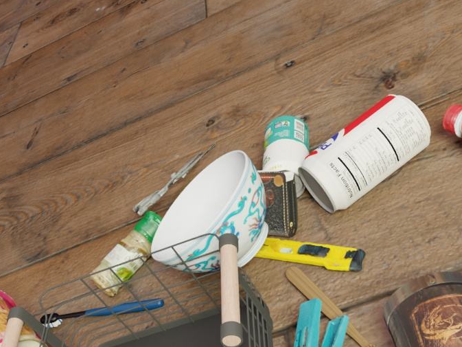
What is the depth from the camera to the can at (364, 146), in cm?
67.6
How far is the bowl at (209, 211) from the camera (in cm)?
66.5
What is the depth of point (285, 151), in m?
0.717
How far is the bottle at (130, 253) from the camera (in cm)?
76.3
